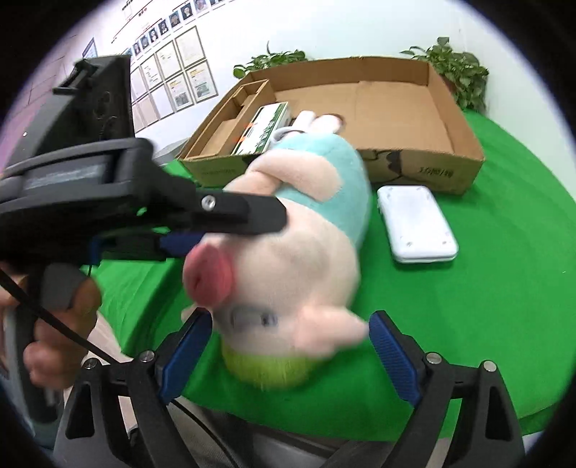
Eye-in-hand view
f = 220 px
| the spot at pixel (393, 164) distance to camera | 22.2 centimetres |
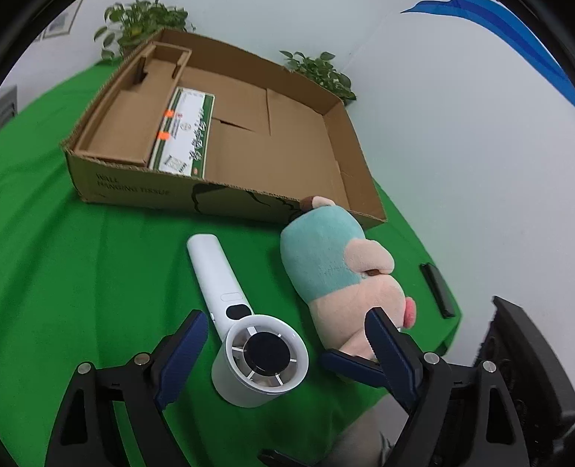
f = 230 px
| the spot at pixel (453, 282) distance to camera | 61.7 centimetres |
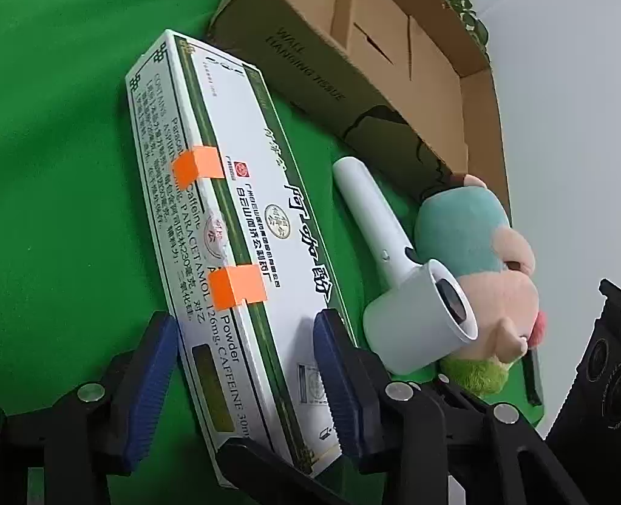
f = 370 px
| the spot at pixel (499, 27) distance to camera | 114.8 centimetres |
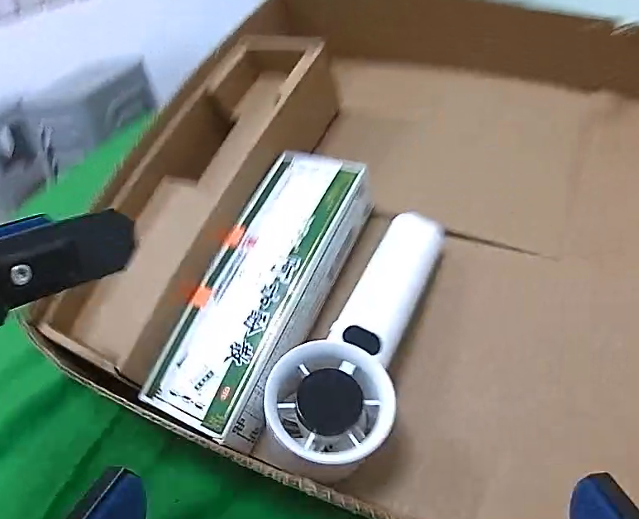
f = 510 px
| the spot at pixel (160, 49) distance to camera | 158.7 centimetres |
